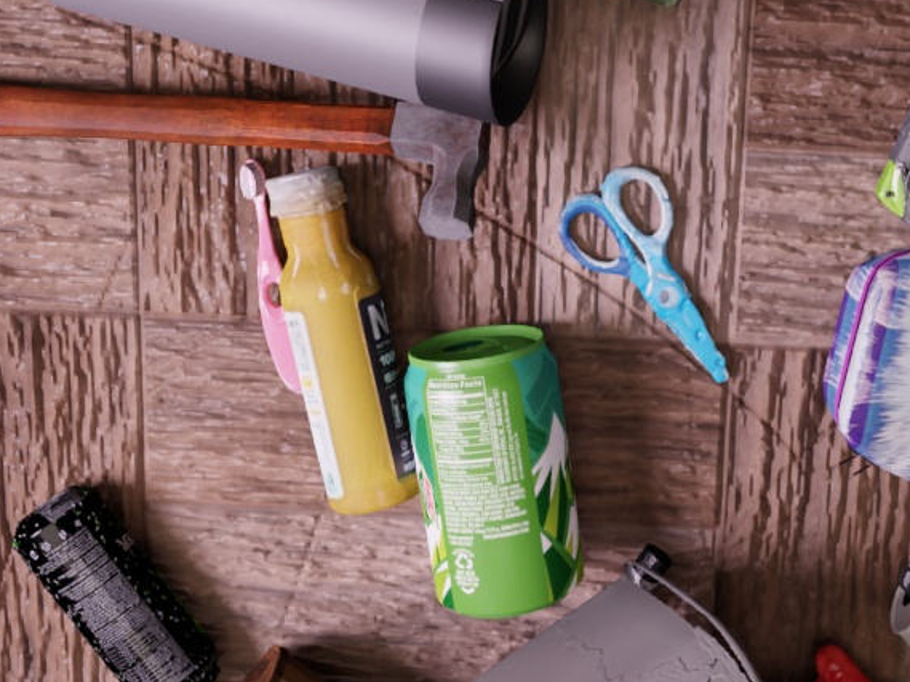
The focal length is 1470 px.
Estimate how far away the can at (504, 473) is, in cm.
80.2
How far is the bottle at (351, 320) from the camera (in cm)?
80.2
